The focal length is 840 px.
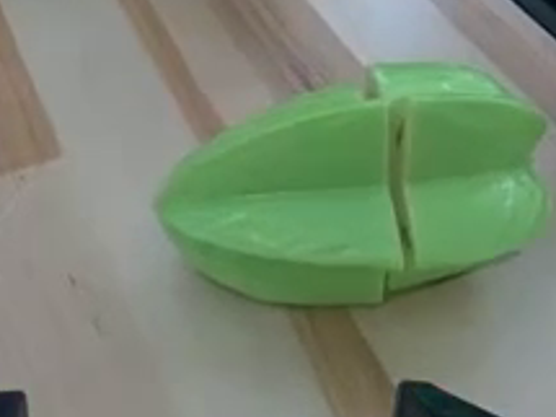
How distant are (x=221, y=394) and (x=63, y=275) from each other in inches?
1.93

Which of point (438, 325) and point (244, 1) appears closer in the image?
point (438, 325)

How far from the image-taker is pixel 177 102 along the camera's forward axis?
23.9cm

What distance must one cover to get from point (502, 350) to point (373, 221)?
0.147 ft

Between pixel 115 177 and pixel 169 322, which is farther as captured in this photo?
pixel 115 177

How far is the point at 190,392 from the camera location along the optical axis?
0.176 m

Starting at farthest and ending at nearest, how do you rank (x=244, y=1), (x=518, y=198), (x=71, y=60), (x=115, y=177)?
(x=244, y=1) → (x=71, y=60) → (x=115, y=177) → (x=518, y=198)

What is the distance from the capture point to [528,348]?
7.50 inches

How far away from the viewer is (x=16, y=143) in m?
0.224

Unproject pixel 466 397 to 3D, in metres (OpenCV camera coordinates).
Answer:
(0.038, 0.040, 0.181)

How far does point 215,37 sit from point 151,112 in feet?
0.127

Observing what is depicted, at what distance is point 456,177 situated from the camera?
177 mm

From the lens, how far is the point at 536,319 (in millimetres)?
196

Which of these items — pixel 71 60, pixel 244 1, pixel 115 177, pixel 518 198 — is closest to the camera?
pixel 518 198

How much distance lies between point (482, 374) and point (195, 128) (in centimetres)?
9.9

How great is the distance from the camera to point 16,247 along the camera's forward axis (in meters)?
0.200

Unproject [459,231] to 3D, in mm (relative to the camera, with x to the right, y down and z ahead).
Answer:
(34, 5, 173)

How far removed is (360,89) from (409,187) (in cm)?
2.8

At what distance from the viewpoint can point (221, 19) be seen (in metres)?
0.266

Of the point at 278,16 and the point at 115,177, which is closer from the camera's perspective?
the point at 115,177

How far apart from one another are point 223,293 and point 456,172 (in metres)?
0.057

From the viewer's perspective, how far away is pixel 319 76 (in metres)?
0.249

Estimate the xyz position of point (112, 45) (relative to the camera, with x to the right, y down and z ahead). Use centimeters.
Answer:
(-5.1, -5.0, 25.5)
